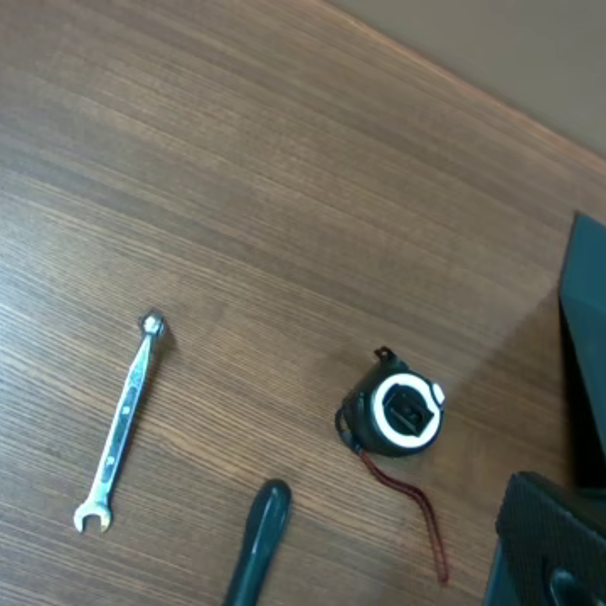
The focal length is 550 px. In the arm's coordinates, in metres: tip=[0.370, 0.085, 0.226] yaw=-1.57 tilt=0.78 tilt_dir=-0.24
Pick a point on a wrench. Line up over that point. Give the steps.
Wrench: at (95, 507)
Going straight down, the gripper lands at: (150, 478)
Gap right in the image ≈ -0.029 m
Gap up in the image ≈ -0.016 m
Image right, in the arm's axes = (cos(yaw), sin(yaw)) = (cos(-1.57), sin(-1.57)) = (0.001, -1.000)
Image up, in the arm's axes = (-sin(yaw), cos(yaw)) = (1.000, 0.001)
Move = gap right * image right + gap up * image up = -0.029 * (0.001, -1.000) + (-0.016) * (1.000, 0.001) = (-0.016, 0.029) m
New position = tip + move = (0.370, 0.085) + (-0.016, 0.029) = (0.354, 0.114) m
Distance to move = sqrt((-0.016)^2 + 0.029^2) = 0.033 m
Already lined up (within 0.02 m)? 0.033 >= 0.02, so no
